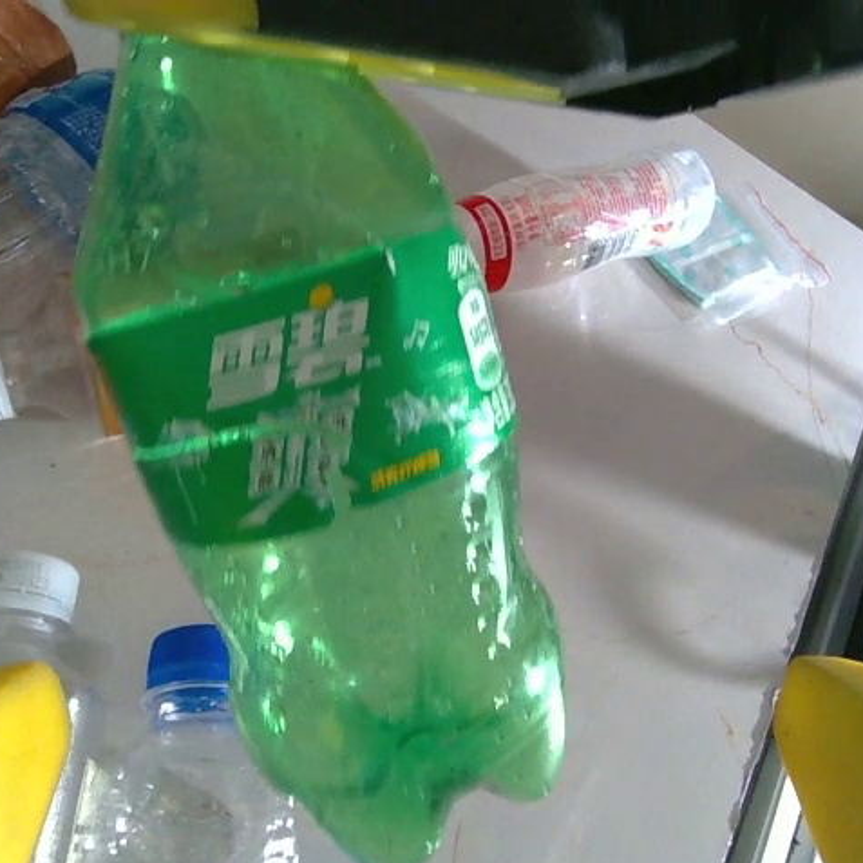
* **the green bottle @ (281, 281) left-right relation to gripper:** Left
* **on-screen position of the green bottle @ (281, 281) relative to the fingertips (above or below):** Above
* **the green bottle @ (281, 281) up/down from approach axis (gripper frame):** Up by 52 mm
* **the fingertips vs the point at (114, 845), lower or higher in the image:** Higher
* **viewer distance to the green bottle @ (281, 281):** 82 mm
